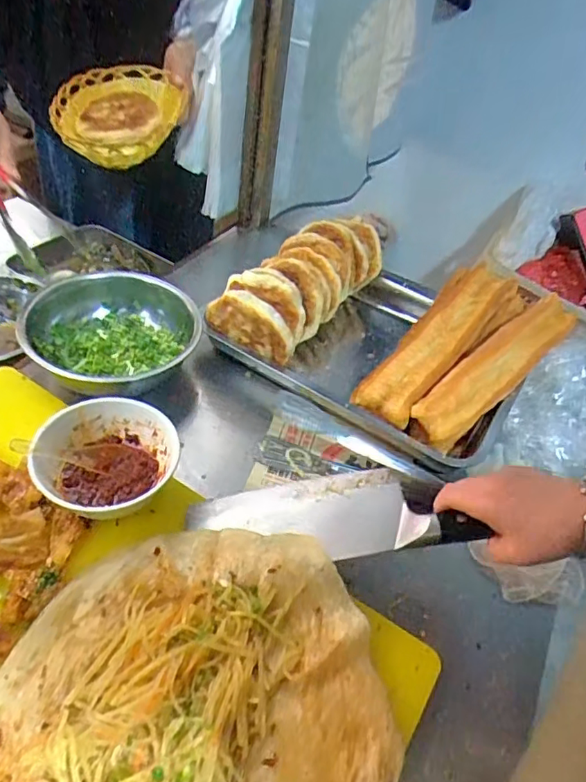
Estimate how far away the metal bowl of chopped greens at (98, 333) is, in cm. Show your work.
Edge pixels: (16, 333), (201, 333)
True size ≈ 22.0 cm
Apparent size = 201 - 16 = 185 px
Focal length ≈ 560 px
Depth = focal length · true size / apparent size = 560 · 22.0 / 185 = 66.6 cm
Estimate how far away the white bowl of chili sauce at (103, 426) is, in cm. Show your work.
Edge pixels: (27, 458), (179, 458)
True size ≈ 14.0 cm
Apparent size = 179 - 27 = 152 px
Depth = focal length · true size / apparent size = 560 · 14.0 / 152 = 51.6 cm
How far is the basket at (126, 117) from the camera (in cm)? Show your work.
Edge pixels: (48, 111), (185, 111)
True size ≈ 18.8 cm
Apparent size = 185 - 48 = 137 px
Depth = focal length · true size / apparent size = 560 · 18.8 / 137 = 76.8 cm
